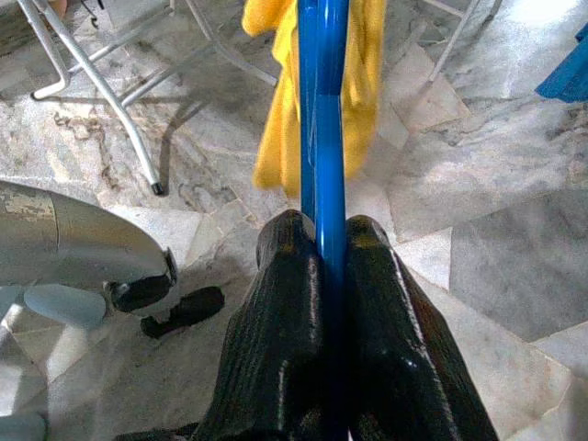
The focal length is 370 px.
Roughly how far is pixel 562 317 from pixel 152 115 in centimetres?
114.6

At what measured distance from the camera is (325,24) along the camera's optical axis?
0.09 m

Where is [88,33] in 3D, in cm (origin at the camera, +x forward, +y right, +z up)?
(126.6, -70.6, 63.1)

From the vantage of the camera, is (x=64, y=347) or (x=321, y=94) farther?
(x=64, y=347)

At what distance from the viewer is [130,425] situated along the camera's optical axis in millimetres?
734

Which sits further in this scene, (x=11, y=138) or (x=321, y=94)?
(x=11, y=138)

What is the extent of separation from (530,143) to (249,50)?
85.3cm

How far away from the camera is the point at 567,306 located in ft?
2.56

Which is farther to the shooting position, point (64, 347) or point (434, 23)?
point (434, 23)

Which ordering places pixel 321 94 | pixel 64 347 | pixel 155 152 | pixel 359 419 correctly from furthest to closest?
1. pixel 155 152
2. pixel 64 347
3. pixel 321 94
4. pixel 359 419

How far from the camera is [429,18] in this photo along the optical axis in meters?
1.17

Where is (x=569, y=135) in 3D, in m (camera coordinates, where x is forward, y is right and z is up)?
(0.958, 0.708, 0.213)

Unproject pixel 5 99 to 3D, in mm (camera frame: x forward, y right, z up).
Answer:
(1161, -908, 370)

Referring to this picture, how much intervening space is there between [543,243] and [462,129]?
346mm

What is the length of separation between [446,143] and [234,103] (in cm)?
60.1

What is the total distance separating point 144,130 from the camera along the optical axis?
3.502ft

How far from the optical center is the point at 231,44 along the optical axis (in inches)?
47.01

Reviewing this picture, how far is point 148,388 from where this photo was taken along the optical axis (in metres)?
0.76

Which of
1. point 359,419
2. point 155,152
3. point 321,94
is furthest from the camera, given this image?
point 155,152

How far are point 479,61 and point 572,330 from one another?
757 mm

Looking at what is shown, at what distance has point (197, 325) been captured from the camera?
0.81 meters

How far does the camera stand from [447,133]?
982 millimetres

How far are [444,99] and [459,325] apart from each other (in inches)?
24.03
